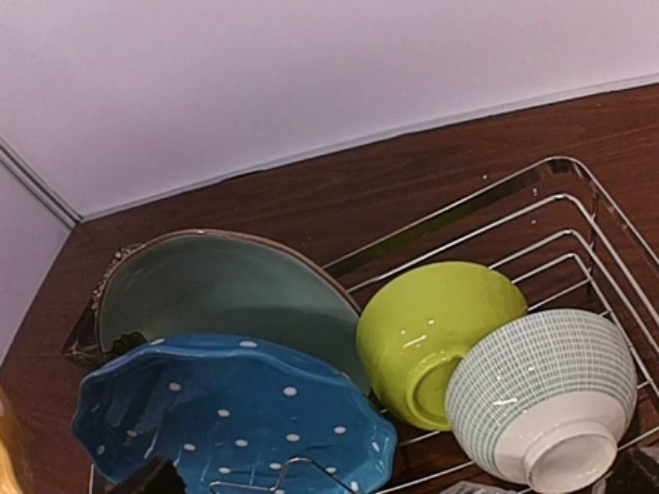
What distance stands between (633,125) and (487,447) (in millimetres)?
359

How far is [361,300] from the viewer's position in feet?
1.498

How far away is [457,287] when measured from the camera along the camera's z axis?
0.897 feet

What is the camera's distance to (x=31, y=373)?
0.694m

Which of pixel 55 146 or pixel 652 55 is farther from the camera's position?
pixel 55 146

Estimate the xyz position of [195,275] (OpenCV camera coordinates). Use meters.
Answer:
(-0.084, 0.018, 0.308)

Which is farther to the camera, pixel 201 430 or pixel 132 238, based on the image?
pixel 132 238

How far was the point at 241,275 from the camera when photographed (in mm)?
303

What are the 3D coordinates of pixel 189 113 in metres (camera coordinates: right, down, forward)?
(-0.203, -0.187, 0.684)

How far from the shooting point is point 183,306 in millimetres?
326

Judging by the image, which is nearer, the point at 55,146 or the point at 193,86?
the point at 193,86

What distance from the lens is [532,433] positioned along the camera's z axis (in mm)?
212

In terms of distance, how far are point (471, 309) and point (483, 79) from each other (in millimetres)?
358

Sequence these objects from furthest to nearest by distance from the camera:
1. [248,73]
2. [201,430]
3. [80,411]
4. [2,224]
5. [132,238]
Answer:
[2,224] > [132,238] > [248,73] > [201,430] > [80,411]

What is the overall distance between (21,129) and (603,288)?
0.953 metres

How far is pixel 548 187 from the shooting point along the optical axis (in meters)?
0.425

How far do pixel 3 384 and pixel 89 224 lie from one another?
34.9cm

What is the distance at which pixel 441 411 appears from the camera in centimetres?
27.1

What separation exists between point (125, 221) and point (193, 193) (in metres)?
0.171

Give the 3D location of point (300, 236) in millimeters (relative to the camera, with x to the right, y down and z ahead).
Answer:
(-32, -11, 560)

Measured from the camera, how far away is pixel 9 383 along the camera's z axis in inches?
28.11

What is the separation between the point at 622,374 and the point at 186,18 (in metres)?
0.587

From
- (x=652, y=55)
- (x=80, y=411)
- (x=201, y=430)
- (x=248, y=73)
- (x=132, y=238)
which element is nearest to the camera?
(x=80, y=411)
